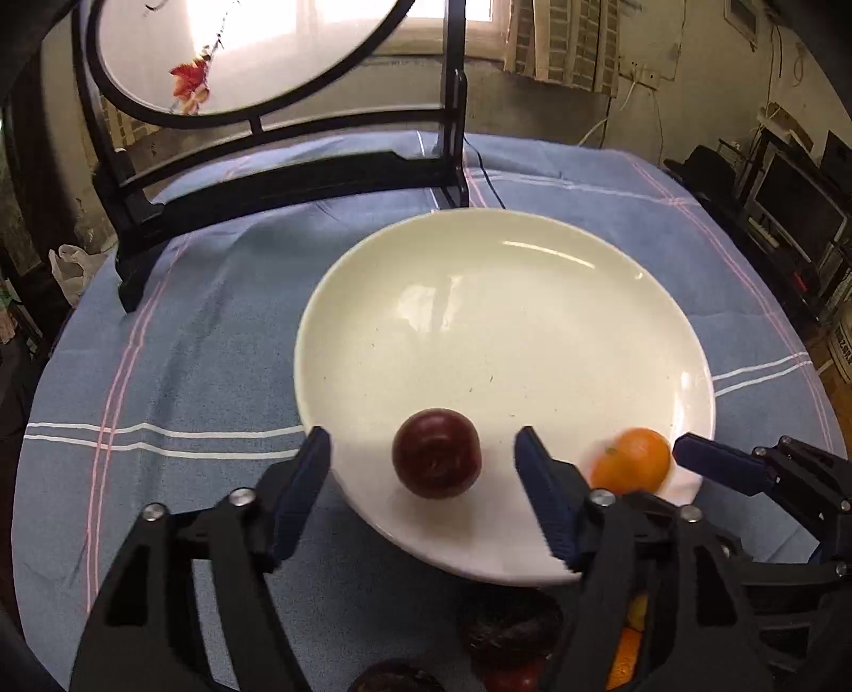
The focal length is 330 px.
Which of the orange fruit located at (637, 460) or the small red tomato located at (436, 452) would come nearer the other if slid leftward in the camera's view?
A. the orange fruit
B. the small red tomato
A
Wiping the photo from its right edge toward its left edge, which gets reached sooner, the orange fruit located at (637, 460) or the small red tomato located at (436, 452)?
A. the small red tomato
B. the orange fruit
B
